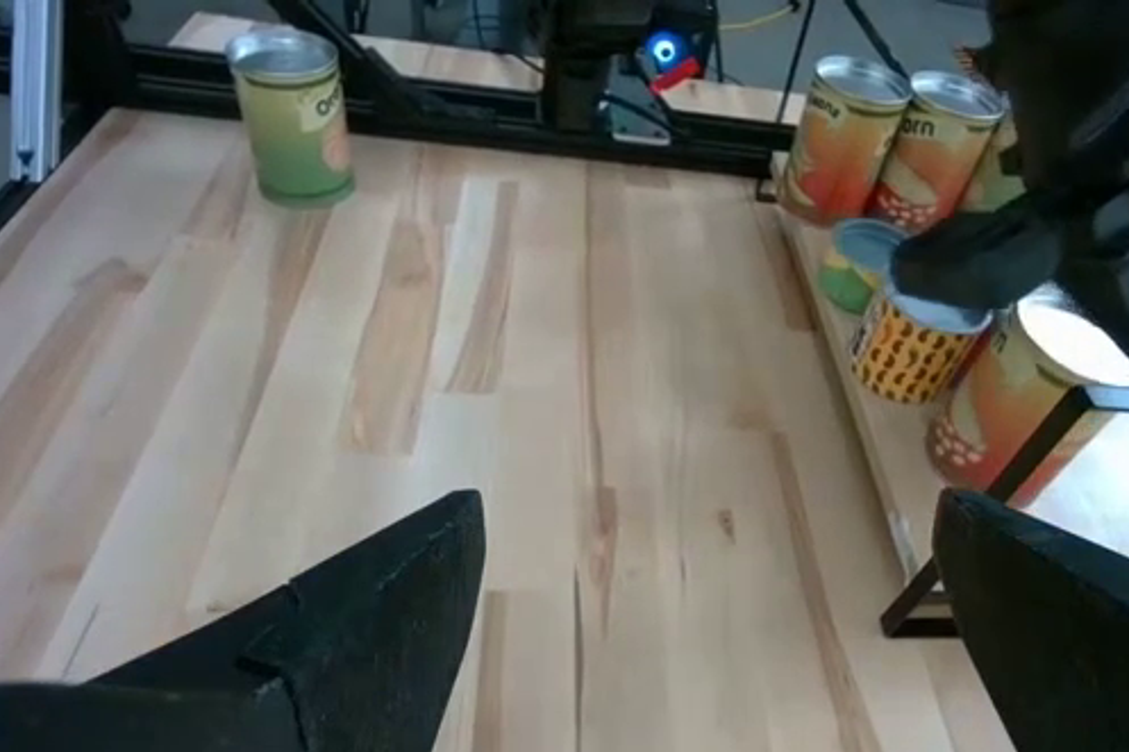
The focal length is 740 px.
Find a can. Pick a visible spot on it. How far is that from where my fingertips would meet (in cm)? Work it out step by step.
Where the fingertips would meet: pixel (729, 531), depth ≈ 10.9 cm
Can: pixel (282, 57), depth ≈ 48.3 cm
Forward = object depth - fingertip depth = 48.3 - 10.9 = 37.4 cm
Right of the fingertips ≈ -25.7 cm
Down from the fingertips ≈ -24.7 cm
Total distance = sqrt(forward^2 + right^2 + down^2) = sqrt(37.4^2 + (-25.7)^2 + (-24.7)^2) = 51.7 cm
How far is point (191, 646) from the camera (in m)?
0.06
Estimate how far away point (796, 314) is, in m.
0.55
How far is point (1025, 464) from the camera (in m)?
0.28
